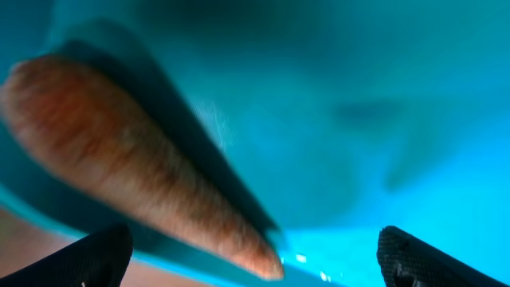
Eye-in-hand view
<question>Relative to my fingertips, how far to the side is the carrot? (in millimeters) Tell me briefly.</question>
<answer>For the carrot: 44 mm to the left.</answer>
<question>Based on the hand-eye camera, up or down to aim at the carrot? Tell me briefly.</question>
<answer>I'd say up.</answer>
